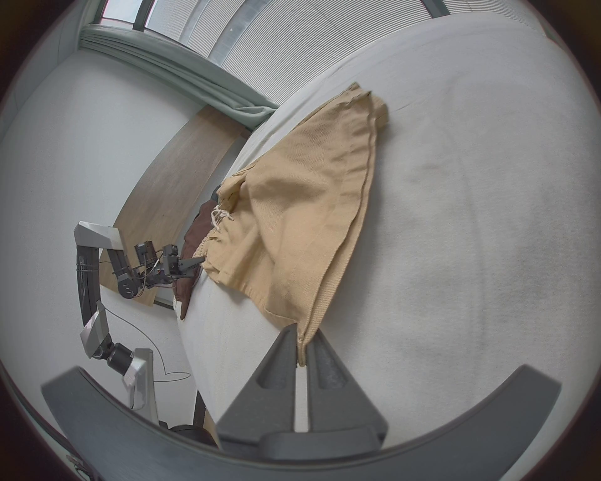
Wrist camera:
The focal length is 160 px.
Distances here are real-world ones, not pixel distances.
So how far is the spot at pixel (189, 165) from the spot at pixel (171, 177)? -> 5.9 inches
So how far is the spot at pixel (312, 161) from the spot at pixel (256, 310)? -> 6.9 inches
So how far is the spot at pixel (405, 117) from the spot at pixel (432, 235)? -> 5.5 inches
what is distance of the spot at pixel (405, 117) to the camera -> 5.0 inches
